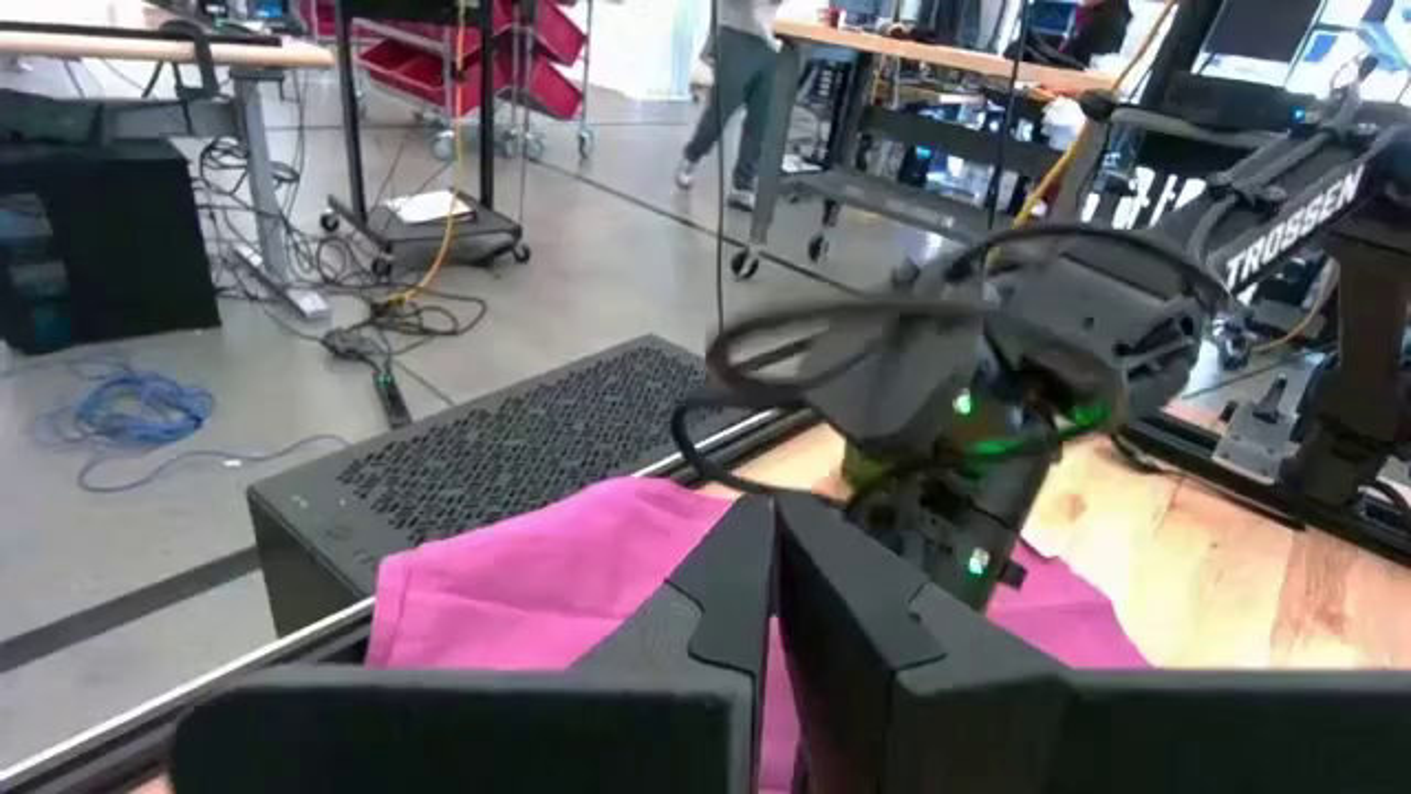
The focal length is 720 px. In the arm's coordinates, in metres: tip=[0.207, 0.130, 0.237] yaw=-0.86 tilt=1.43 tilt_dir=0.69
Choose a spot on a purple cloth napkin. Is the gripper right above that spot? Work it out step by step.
Purple cloth napkin: at (501, 598)
Where the gripper would land: below the picture
Error right in the picture ≈ -0.102 m
Error up in the picture ≈ 0.221 m
Picture right, in the arm's axes = (cos(yaw), sin(yaw)) = (cos(-0.86), sin(-0.86)) = (0.652, -0.758)
Picture up, in the arm's axes = (-sin(yaw), cos(yaw)) = (0.758, 0.652)
Move = error right * picture right + error up * picture up = -0.102 * (0.652, -0.758) + 0.221 * (0.758, 0.652) = (0.101, 0.221) m
New position = tip + move = (0.207, 0.130) + (0.101, 0.221) = (0.308, 0.351) m
Length of the move = sqrt(0.101^2 + 0.221^2) = 0.243 m
Lined up (within 0.02 m)? 0.243 >= 0.02, so no
